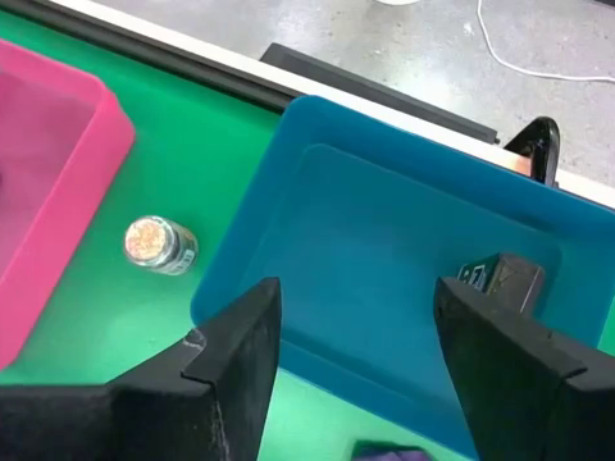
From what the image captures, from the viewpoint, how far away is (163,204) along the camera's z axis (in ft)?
1.227

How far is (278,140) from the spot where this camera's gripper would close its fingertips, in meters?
0.220

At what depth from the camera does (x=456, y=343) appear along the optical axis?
91 mm

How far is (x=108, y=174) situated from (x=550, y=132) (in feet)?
1.205

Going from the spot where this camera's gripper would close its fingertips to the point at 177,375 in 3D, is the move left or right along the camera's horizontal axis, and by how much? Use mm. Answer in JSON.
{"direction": "left", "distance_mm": 35}

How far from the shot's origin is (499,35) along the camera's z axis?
52.00 inches

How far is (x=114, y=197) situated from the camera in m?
0.380

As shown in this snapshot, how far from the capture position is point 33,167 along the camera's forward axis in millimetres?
390

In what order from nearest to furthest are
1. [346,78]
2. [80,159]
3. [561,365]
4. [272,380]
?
[561,365], [272,380], [80,159], [346,78]

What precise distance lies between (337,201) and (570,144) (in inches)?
46.91

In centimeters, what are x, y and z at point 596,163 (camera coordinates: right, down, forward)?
(87.3, -20.4, 120.9)

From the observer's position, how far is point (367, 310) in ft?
1.114

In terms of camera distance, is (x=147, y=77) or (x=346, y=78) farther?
(x=346, y=78)

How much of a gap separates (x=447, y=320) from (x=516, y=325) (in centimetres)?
2.2

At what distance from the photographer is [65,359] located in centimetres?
35.5

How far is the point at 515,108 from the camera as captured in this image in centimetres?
126.7

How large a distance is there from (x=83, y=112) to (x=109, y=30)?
0.272 ft

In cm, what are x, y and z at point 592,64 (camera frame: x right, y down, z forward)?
(90.9, -52.9, 127.2)

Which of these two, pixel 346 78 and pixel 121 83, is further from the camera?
pixel 346 78

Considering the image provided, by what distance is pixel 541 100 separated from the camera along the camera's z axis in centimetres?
126.4

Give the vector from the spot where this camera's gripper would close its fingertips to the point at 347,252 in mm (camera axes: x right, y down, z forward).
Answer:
(18, 1, 242)

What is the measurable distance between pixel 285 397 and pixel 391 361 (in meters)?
0.089

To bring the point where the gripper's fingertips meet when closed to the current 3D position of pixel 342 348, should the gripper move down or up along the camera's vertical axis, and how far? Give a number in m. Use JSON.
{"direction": "down", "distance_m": 0.077}

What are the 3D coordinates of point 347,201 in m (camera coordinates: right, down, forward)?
(0.035, -0.025, 0.358)

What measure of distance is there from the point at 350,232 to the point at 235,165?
0.118m

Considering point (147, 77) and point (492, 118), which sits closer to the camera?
point (147, 77)

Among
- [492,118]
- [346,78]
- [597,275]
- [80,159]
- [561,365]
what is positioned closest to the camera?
[561,365]
